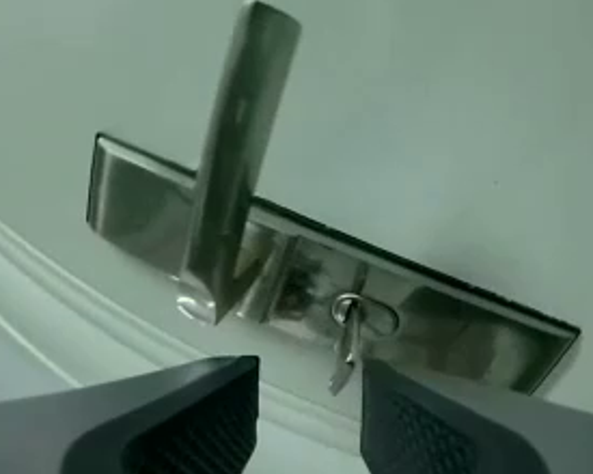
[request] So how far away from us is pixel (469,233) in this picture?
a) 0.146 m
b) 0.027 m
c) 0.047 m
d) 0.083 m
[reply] a
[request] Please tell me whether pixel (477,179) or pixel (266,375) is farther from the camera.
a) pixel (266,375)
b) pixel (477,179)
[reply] a
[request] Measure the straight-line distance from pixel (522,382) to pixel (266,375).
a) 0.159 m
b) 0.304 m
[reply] a
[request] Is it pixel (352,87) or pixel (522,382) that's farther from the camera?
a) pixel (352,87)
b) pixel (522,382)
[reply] b
